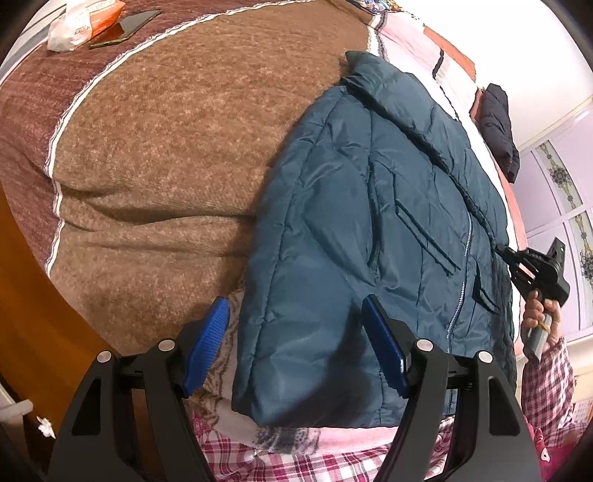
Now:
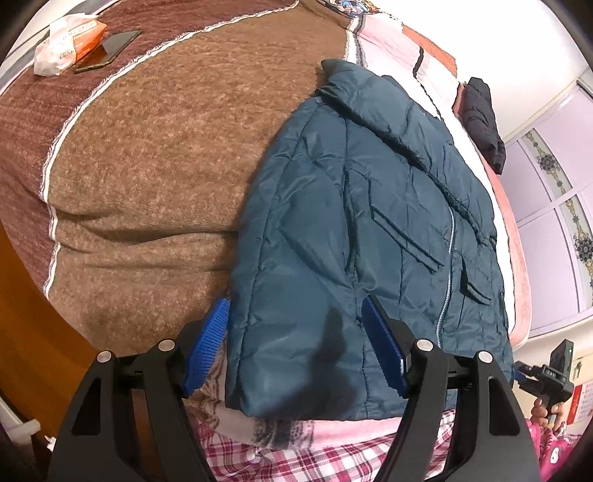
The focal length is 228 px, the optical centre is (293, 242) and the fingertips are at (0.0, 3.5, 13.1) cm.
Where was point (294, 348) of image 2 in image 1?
[315, 350]
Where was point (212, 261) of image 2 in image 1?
[224, 246]
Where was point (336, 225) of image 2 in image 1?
[362, 217]
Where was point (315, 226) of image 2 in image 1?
[341, 215]
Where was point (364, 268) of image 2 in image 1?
[387, 266]
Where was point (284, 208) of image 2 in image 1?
[307, 194]
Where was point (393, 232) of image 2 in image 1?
[416, 230]
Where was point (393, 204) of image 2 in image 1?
[417, 201]
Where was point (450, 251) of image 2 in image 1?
[465, 256]
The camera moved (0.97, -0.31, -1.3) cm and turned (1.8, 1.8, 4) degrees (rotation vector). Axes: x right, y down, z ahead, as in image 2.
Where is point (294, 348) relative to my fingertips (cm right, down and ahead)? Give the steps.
Match in image 1: (315, 350)
Lens distortion: too large to triangulate
Depth by eye ≈ 10.4 cm
Right of the camera ≈ 0.0 cm
Down from the camera ≈ 5.3 cm
From the fingertips = (right, down, depth) - fingertips = (0.0, 5.3, 10.4) - (0.0, 3.5, 13.1) = (0.0, 1.8, -2.7) cm
Would the fingertips close on that exact spot? maybe
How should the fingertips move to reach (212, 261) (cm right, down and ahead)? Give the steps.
Match in image 1: (224, 246)
Lens distortion: small
With the camera's turn undone = (224, 246) rotated by (-1.8, -1.8, -4) degrees = (217, 258)
Shift in x = 217 - 212 = 5 px, too small to triangulate
Depth by eye ≈ 17.9 cm
Right of the camera ≈ -6.7 cm
Down from the camera ≈ 1.6 cm
From the fingertips = (right, down, depth) - fingertips = (-6.7, 1.6, 17.9) - (0.0, 3.5, 13.1) = (-6.7, -1.9, 4.8) cm
Would the fingertips close on that exact spot? no
